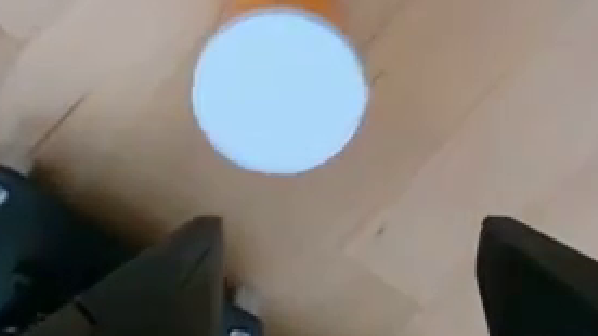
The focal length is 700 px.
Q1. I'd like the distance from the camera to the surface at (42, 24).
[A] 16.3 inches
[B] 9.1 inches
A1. B

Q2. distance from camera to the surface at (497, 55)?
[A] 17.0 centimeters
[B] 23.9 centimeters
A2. B

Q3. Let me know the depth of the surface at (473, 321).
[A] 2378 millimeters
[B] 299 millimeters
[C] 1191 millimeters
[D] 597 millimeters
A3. B

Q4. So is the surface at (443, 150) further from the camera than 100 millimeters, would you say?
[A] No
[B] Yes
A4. B

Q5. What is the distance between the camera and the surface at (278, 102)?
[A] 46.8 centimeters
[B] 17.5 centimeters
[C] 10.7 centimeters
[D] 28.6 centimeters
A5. B

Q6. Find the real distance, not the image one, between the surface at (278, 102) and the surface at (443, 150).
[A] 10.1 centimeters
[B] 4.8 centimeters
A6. A

